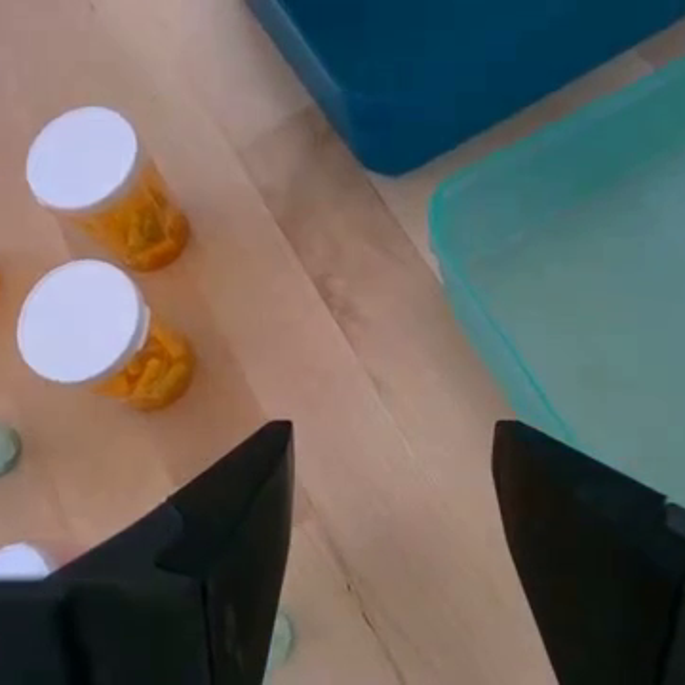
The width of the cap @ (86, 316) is 0.043 meters.
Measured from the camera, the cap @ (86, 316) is 0.202 meters away.
